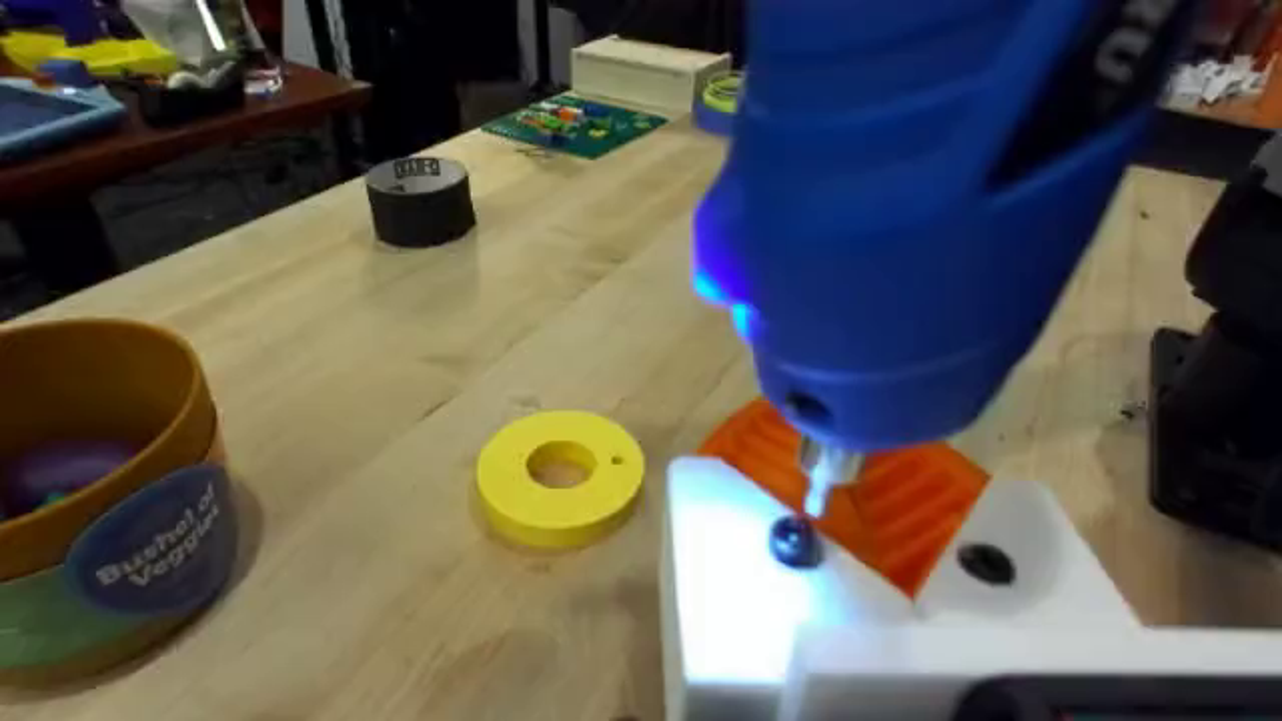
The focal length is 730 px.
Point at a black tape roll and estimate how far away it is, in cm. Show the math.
Location: (417, 201)
Opposite edges: (370, 211), (469, 191)
Apparent size = √((469 - 370)² + (211 - 191)²) = 101 px
Real size ≈ 8.2 cm
Depth = focal length · real size / apparent size = 730 · 8.2 / 101 = 59.3 cm
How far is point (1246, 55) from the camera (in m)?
1.463
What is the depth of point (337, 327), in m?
0.515
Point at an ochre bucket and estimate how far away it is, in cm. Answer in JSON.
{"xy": [101, 503], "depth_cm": 25.5}
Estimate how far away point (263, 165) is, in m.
3.141
